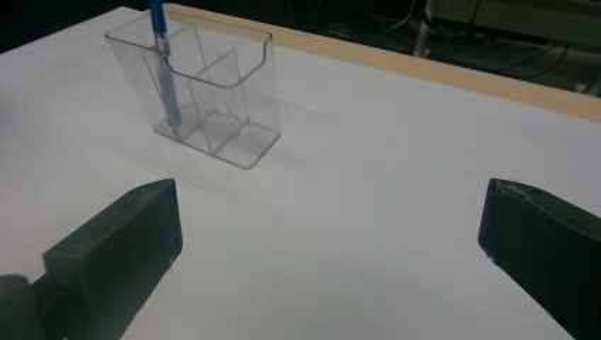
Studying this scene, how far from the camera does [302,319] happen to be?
192 mm

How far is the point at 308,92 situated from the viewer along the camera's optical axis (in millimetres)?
361

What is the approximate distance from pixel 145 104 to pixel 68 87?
0.594ft

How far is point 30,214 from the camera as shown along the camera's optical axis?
0.252 metres

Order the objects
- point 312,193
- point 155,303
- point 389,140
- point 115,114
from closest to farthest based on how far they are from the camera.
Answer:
point 155,303
point 312,193
point 389,140
point 115,114

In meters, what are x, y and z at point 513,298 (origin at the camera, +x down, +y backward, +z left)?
(0.083, -0.197, -0.138)

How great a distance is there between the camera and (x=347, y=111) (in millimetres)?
334

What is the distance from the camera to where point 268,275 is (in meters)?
0.212

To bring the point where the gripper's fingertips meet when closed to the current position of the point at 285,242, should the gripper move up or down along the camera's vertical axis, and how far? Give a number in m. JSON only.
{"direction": "down", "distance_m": 0.048}

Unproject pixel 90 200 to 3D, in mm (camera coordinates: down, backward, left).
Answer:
(27, -261, 179)

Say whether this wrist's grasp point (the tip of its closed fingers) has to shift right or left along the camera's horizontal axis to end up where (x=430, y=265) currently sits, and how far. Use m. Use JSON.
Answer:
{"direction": "right", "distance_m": 0.082}

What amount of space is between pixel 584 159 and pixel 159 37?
0.398 meters

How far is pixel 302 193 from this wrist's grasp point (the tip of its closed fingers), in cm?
14.8

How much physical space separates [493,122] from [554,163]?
6.6 centimetres

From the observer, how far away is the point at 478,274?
0.684 ft

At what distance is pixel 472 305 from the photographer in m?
0.195

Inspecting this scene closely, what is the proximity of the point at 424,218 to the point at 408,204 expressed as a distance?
0.016 meters

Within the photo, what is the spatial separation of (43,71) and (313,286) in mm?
465

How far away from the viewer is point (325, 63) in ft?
1.330

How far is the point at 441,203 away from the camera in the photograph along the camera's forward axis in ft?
0.817

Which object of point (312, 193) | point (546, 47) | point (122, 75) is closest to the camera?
point (312, 193)

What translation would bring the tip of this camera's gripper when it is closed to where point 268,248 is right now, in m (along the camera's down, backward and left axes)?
(0.051, -0.113, 0.032)

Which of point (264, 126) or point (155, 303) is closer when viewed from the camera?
point (155, 303)

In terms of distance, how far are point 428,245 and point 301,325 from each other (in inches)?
4.21

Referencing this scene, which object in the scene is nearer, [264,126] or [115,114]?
[264,126]

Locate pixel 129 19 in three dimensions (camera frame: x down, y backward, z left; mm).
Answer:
(-260, -529, 294)

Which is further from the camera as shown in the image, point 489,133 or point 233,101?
point 489,133
